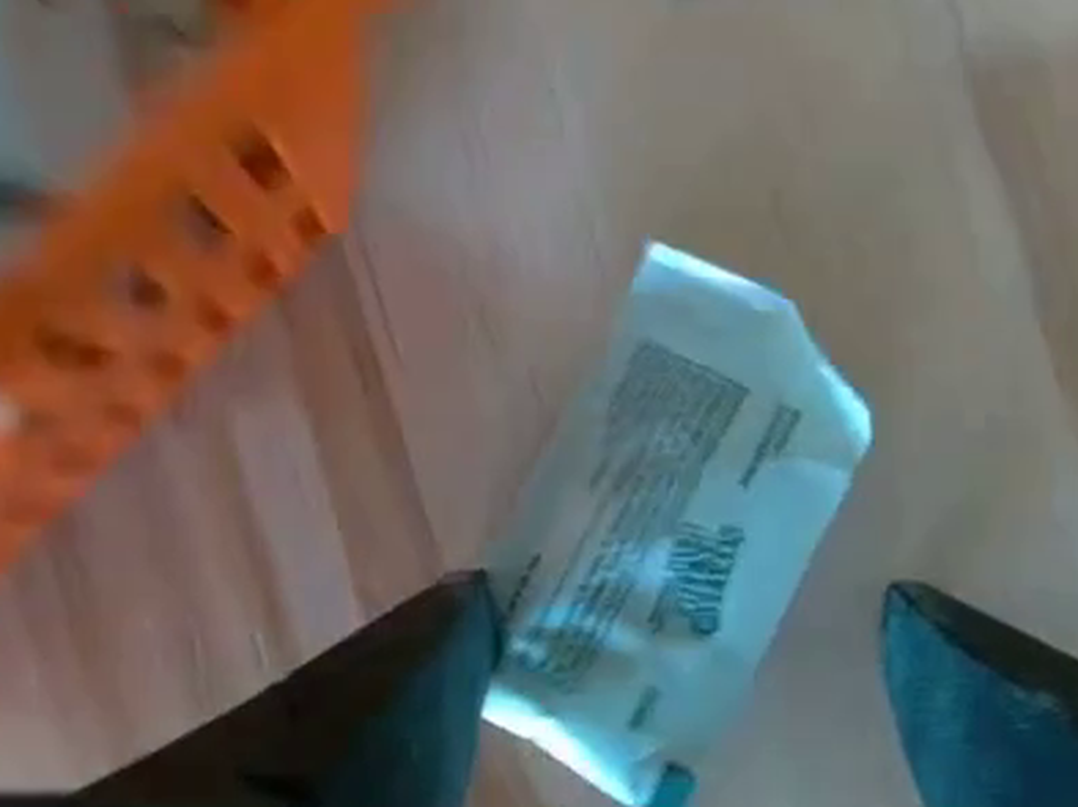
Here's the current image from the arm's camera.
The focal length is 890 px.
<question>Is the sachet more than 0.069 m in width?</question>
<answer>no</answer>
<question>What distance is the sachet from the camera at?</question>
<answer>approximately 0.098 m</answer>
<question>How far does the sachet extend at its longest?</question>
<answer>approximately 0.057 m</answer>
